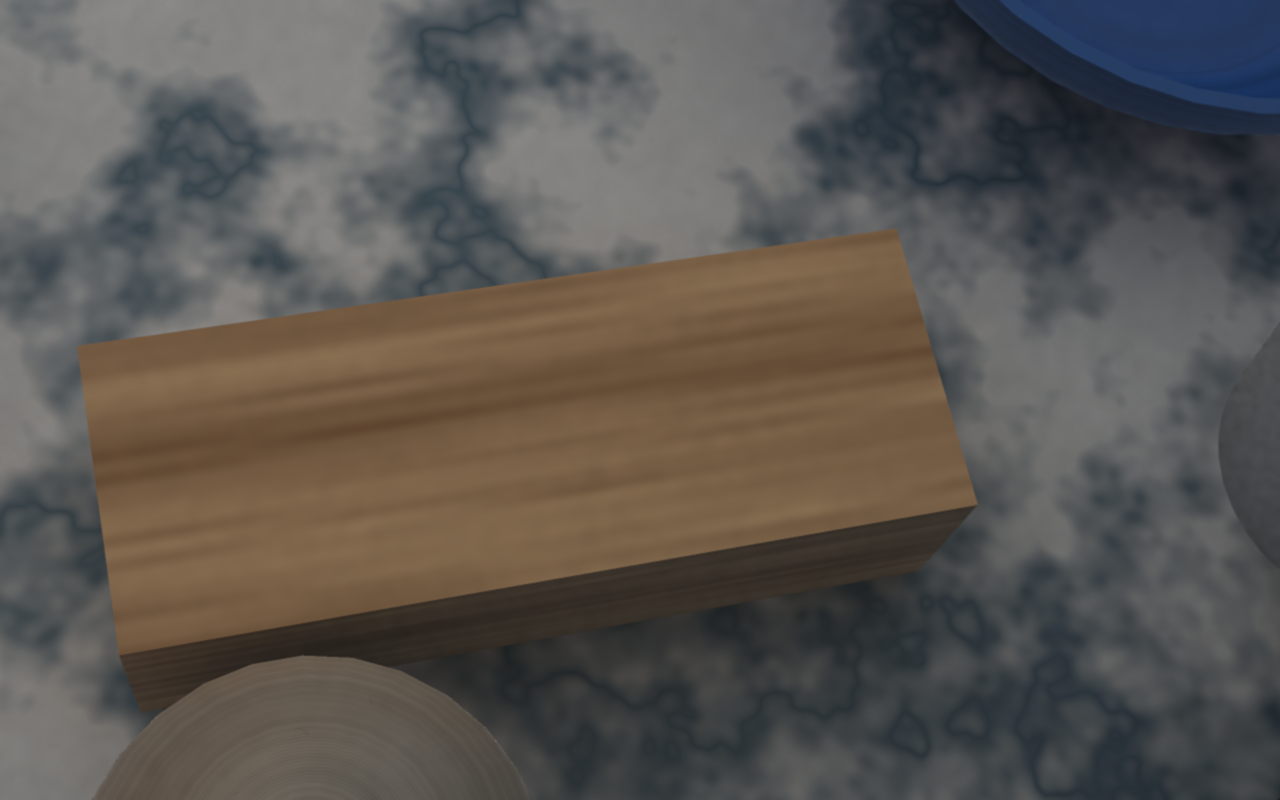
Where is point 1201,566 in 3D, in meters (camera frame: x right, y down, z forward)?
(0.100, 0.030, 0.359)

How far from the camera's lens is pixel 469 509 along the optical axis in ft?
1.01

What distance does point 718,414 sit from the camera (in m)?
0.32

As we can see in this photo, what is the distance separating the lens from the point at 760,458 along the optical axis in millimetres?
316

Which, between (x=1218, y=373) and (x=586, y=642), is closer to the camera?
(x=586, y=642)

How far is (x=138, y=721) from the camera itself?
323mm

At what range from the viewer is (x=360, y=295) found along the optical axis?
356mm

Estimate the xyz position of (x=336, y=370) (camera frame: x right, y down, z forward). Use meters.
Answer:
(-0.047, -0.005, 0.312)

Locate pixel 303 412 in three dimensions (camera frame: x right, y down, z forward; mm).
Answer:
(-51, 2, 309)

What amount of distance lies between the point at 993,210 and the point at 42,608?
185mm

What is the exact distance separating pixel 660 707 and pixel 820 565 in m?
0.04

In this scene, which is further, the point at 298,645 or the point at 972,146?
the point at 972,146

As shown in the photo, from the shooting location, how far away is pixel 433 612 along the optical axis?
1.006 feet

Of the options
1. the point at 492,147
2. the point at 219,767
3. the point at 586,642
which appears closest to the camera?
the point at 219,767

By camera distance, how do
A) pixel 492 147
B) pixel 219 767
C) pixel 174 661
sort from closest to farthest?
1. pixel 219 767
2. pixel 174 661
3. pixel 492 147

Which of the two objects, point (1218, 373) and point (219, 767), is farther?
point (1218, 373)

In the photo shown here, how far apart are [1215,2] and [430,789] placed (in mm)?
236

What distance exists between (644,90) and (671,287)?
6.7 centimetres

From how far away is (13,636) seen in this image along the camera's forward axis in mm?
325

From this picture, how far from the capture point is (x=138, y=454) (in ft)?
0.99

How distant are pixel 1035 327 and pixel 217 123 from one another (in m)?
0.15

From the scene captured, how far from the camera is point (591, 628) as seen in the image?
1.107 feet

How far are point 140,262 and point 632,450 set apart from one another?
0.10m
